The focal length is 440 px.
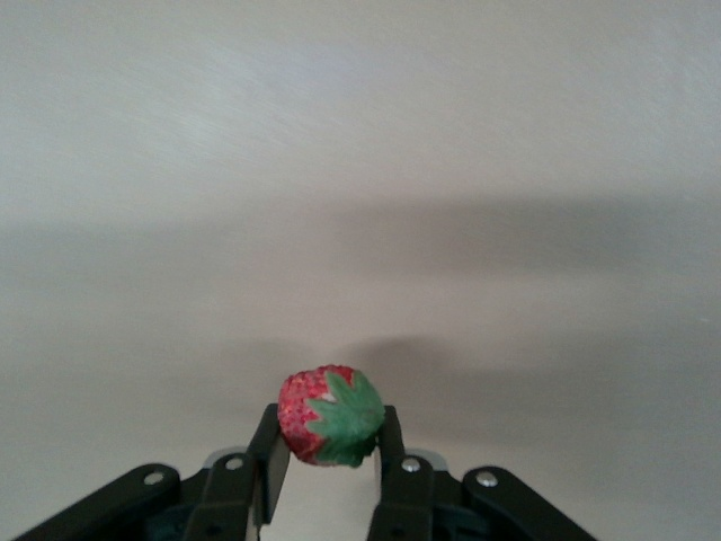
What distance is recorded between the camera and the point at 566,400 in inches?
7.49

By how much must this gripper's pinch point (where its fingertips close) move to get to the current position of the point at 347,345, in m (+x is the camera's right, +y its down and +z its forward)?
(0.004, -0.027, 0.029)

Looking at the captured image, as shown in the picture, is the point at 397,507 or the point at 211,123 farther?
the point at 211,123

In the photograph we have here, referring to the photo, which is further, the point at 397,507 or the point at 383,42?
the point at 383,42

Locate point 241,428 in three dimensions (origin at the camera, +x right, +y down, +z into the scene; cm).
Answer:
(-5.8, 7.5, 20.8)

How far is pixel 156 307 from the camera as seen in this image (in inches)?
7.74

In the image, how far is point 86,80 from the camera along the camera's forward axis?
0.571 ft

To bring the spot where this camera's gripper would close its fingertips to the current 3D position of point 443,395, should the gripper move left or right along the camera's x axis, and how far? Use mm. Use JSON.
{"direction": "right", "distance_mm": 46}

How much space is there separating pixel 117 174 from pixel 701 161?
0.758ft

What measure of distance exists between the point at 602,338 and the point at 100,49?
0.235 m

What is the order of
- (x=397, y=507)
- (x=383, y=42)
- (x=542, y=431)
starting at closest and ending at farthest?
(x=397, y=507) < (x=383, y=42) < (x=542, y=431)

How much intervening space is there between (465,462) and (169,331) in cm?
15.0

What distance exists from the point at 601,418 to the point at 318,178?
0.527ft

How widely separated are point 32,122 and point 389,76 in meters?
0.149

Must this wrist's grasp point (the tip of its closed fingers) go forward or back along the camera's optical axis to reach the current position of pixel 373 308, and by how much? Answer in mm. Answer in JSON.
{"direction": "forward", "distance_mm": 24}

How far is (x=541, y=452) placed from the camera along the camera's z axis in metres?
0.197

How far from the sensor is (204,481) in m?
0.115

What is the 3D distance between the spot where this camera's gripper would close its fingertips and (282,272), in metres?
0.069

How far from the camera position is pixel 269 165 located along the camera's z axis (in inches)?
6.95

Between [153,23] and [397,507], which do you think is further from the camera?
[153,23]

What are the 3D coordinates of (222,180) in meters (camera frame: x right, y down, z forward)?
(-0.058, -0.038, 0.180)

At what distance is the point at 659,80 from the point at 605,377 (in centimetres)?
11.8

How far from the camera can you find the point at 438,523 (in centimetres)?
10.6

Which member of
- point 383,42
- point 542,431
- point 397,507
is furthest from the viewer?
point 542,431

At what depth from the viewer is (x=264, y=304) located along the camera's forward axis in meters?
0.192

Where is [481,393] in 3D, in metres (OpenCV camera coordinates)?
(0.052, 0.054, 0.193)

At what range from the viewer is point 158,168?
0.181m
